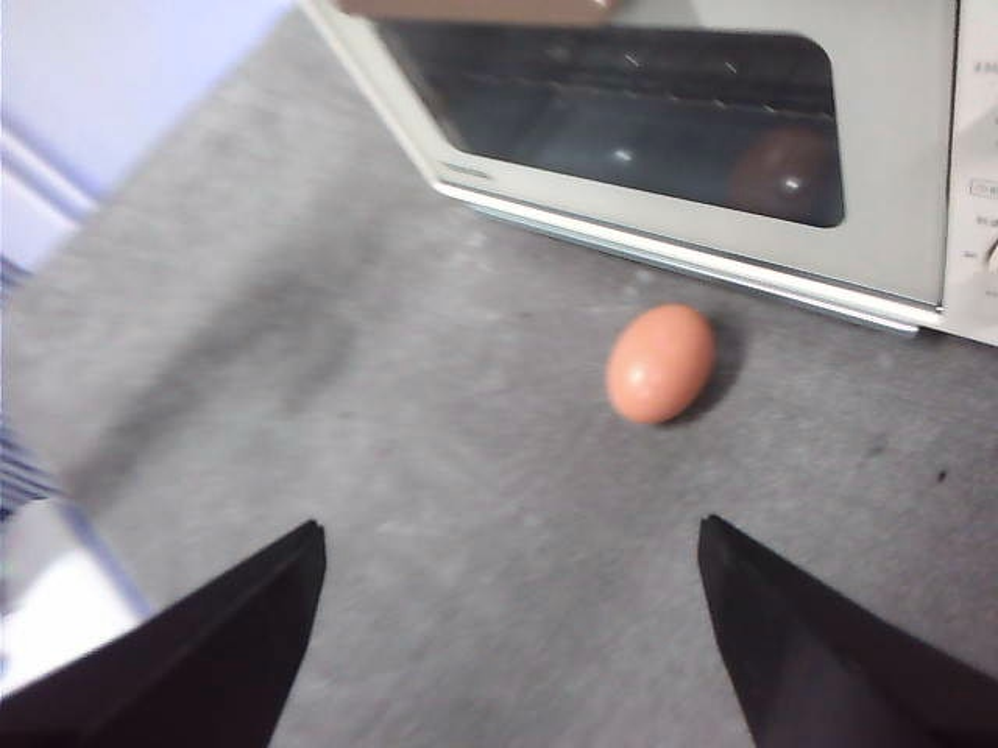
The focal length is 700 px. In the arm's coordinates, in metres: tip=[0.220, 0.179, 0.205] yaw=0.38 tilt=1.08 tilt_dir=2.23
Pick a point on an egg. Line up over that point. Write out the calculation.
Egg: pixel (660, 362)
Where the gripper would land: (735, 728)
Error right in the image ~ 0.000 m
Error up in the image ~ 0.141 m
Image right, in the arm's axes = (cos(yaw), sin(yaw)) = (cos(0.38), sin(0.38)) = (0.929, 0.371)
Image up, in the arm's axes = (-sin(yaw), cos(yaw)) = (-0.371, 0.929)
Move = error right * image right + error up * image up = 0.000 * (0.929, 0.371) + 0.141 * (-0.371, 0.929) = (-0.052, 0.131) m
Target = tip + move = (0.220, 0.179) + (-0.052, 0.131) = (0.168, 0.310) m
Length of the move = sqrt((-0.052)**2 + 0.131**2) = 0.141 m
Lined up before the move (within 0.02 m)? 0.141 >= 0.02, so no
